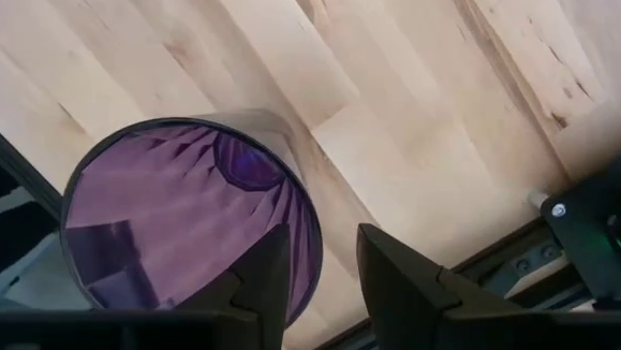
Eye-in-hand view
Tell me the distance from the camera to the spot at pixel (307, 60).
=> roughly 24.2 cm
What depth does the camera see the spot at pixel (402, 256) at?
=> roughly 8.1 cm
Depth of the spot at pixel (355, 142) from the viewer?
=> roughly 26.0 cm
